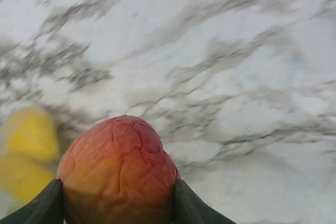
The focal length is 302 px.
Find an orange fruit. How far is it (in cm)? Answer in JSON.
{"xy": [117, 179], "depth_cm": 12.8}
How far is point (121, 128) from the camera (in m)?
0.144
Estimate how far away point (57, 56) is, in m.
0.426
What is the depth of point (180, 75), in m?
0.352
